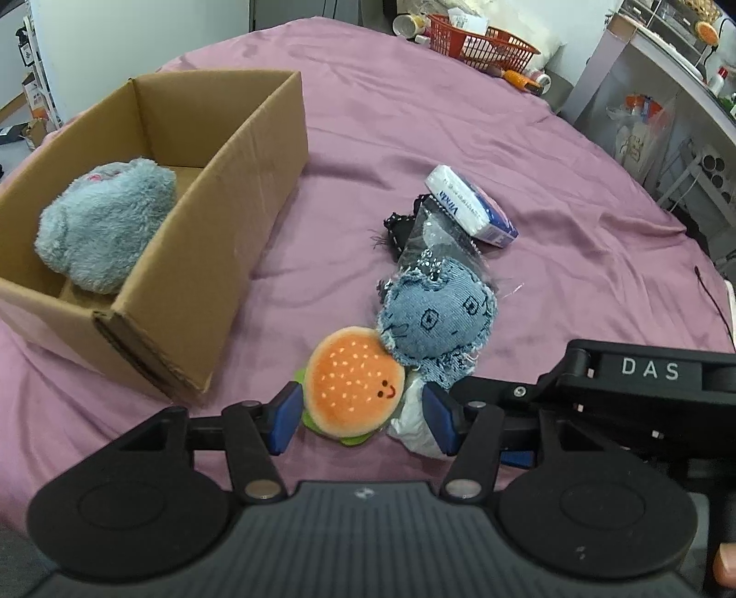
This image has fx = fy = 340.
Find the distance between the purple bedspread near [414, 115] and the camera.
Answer:
321 mm
How far from the camera would you say the spot at pixel [261, 21] is?
Answer:
1094 mm
Let me know the depth of the cardboard box near [221, 239].
Answer:
140 mm
Between the grey furry plush near [104, 227] and the tissue pack near [468, 207], which is at greater depth?
Answer:
The tissue pack
Depth-wise, the red basket near [483, 44] or the orange burger plush near [351, 379]: which comes first?
Answer:
The orange burger plush
Depth to the spot at pixel [249, 156], please.
Answer:
147 mm
Please report the distance between the lens and the denim cat plush near [435, 315].
Answer:
157 mm
Farther one, the spot at pixel [167, 268] or the spot at pixel [227, 189]?
Answer:
The spot at pixel [227, 189]
